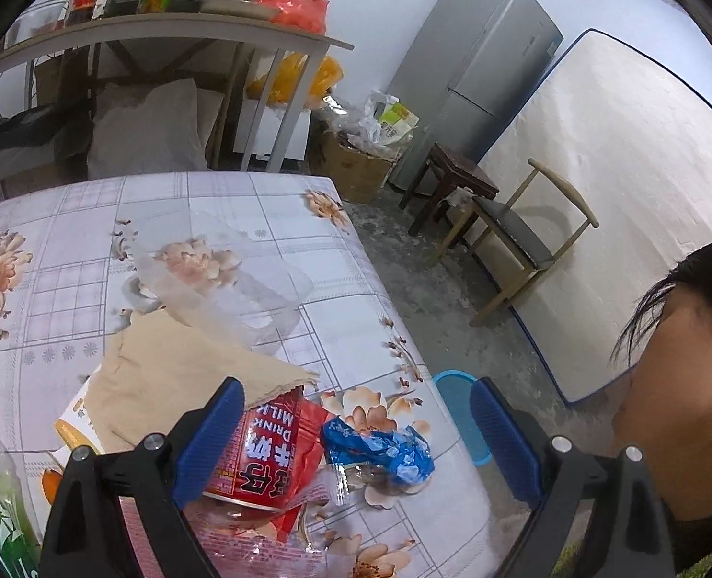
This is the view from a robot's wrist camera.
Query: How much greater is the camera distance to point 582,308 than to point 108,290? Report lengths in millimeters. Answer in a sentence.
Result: The front-to-back separation from point 108,290 back to point 582,308 is 933 mm.
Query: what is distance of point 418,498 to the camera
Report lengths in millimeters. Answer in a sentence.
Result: As far as I can tell, point 418,498 is 208 mm from the camera.
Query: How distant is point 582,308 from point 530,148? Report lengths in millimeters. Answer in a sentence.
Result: The 3D distance between point 530,148 and point 582,308 comes to 935 mm.
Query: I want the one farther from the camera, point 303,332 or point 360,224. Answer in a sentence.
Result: Looking at point 303,332 and point 360,224, the one further back is point 360,224.
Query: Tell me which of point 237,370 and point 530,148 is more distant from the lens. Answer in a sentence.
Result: Of point 237,370 and point 530,148, the one farther from the camera is point 530,148.
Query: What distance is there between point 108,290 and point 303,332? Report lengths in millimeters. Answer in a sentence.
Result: Measured point to point, point 108,290 and point 303,332 are 208 mm apart.
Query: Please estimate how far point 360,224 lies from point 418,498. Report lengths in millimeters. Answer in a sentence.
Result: In the real scene, point 360,224 and point 418,498 are separated by 1289 mm, point to point.
